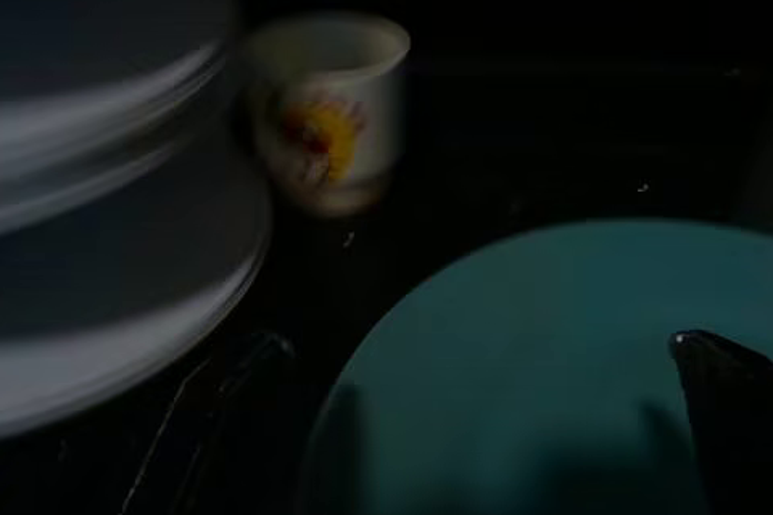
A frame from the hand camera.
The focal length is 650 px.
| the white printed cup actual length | 4.4 inches. |
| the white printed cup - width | 2.9 inches. |
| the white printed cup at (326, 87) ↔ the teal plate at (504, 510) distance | 9.0 inches. |
